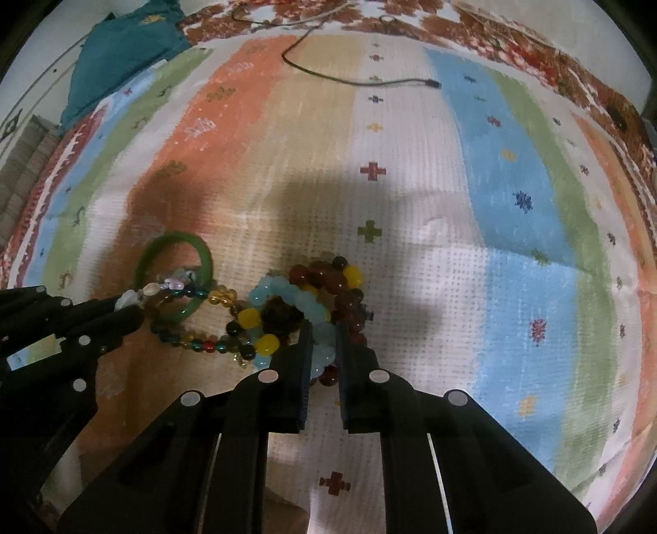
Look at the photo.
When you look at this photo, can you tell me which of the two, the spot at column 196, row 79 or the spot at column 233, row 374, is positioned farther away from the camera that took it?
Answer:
spot at column 196, row 79
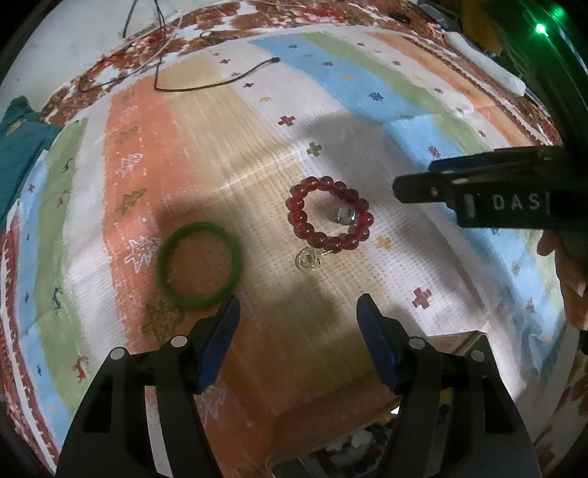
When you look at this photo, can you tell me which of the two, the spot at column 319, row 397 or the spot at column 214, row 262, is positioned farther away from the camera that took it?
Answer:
spot at column 214, row 262
